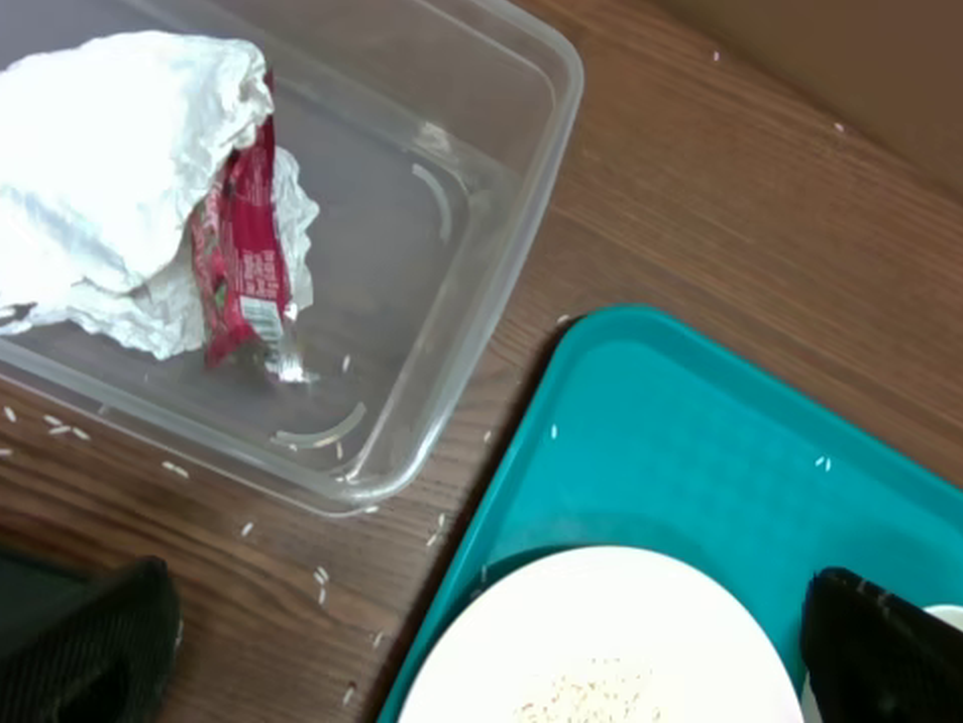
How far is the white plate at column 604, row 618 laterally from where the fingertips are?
Close to 5.0 cm right.
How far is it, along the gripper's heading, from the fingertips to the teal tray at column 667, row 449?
I'd say 20.5 cm.
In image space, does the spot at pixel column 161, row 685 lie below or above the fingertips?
In the image, the spot at pixel column 161, row 685 is below the fingertips.
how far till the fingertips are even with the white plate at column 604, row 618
Looks like 13.9 cm.
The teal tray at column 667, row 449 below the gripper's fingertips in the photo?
No.
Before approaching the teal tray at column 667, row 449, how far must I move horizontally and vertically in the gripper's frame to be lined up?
The gripper should go 8.8 cm right and 11.2 cm down.
